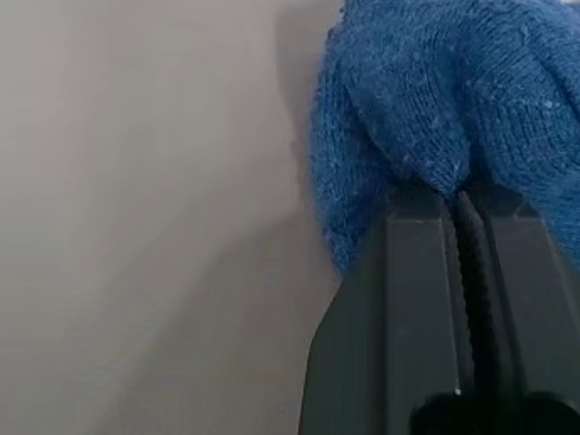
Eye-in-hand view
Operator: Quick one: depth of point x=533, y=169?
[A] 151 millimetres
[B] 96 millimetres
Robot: B
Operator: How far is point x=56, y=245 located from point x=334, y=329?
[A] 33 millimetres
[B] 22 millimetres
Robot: A
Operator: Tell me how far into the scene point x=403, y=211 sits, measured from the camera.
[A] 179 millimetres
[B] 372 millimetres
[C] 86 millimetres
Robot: C
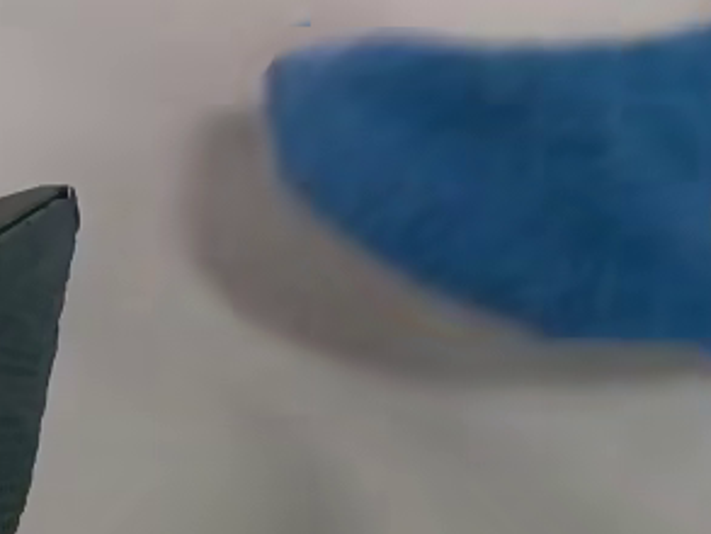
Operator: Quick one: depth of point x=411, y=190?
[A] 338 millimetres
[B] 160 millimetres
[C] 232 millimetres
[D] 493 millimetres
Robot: B
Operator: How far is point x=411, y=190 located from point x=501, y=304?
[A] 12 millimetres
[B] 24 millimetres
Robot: B
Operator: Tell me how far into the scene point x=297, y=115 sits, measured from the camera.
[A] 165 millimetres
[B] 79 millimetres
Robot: A
